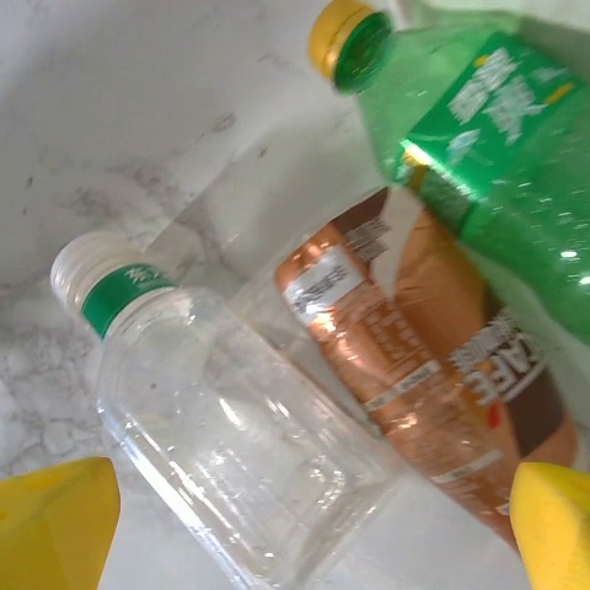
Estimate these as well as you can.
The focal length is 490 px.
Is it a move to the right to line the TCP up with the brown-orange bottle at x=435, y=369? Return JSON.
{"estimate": true}
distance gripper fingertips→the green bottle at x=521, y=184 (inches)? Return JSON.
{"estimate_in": 4.0}
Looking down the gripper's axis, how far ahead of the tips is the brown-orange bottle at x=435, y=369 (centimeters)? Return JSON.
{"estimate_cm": 4.8}
